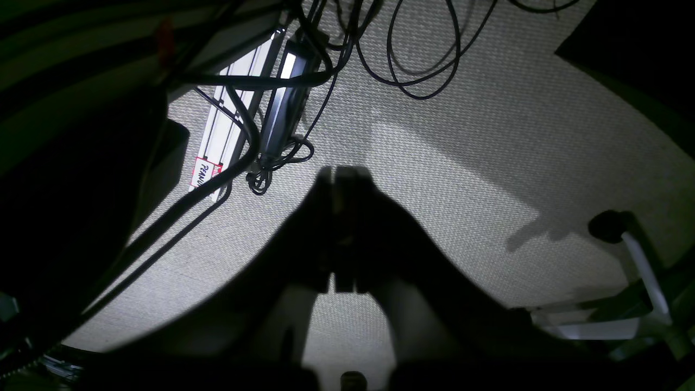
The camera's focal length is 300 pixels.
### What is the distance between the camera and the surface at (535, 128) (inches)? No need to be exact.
Somewhere near 23 inches.

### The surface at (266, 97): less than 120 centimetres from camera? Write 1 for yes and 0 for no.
1

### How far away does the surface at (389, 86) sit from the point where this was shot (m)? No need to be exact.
Roughly 0.54 metres.

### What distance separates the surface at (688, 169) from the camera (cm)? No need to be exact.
That's 64 centimetres.

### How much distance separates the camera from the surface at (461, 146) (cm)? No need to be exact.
That's 61 centimetres.

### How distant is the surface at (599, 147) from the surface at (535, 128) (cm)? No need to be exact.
I'd say 16 centimetres.

